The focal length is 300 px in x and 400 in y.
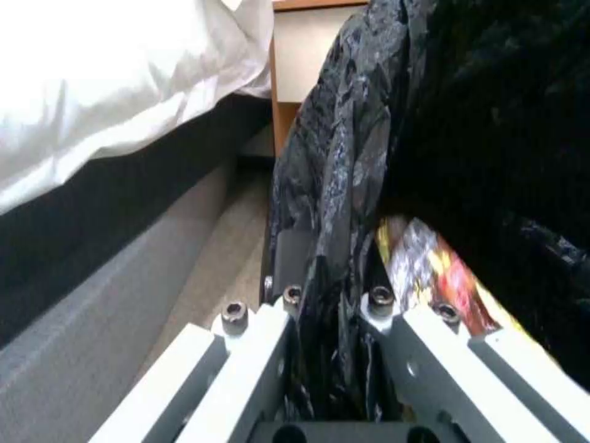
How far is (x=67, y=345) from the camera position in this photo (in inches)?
14.29

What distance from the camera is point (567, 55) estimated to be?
0.466ft

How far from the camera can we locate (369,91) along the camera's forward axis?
0.112 m

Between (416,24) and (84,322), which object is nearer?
(416,24)

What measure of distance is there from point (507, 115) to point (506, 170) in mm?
26

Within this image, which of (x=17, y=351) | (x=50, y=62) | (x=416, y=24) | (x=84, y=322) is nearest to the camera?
(x=416, y=24)

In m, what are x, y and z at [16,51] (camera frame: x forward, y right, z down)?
(0.252, -0.237, -0.110)

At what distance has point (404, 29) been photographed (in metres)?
0.118

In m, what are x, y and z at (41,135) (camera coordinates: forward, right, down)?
(0.277, -0.237, -0.063)

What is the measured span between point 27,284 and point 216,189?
54.4 cm

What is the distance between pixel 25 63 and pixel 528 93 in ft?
1.229

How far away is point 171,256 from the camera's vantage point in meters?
0.590

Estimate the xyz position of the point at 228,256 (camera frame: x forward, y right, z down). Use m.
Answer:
(0.763, -0.173, 0.059)

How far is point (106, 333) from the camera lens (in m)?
0.421

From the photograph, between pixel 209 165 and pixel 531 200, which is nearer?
pixel 531 200

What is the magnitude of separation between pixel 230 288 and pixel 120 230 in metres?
0.281

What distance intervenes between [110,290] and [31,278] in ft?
0.334

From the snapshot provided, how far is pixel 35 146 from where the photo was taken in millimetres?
274

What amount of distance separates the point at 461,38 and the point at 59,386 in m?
0.470

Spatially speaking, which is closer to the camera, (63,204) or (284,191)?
(284,191)

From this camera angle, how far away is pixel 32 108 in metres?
0.266

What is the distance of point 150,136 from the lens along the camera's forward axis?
0.409 metres

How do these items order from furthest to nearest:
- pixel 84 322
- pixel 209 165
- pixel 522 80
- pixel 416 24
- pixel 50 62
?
pixel 209 165, pixel 84 322, pixel 50 62, pixel 522 80, pixel 416 24
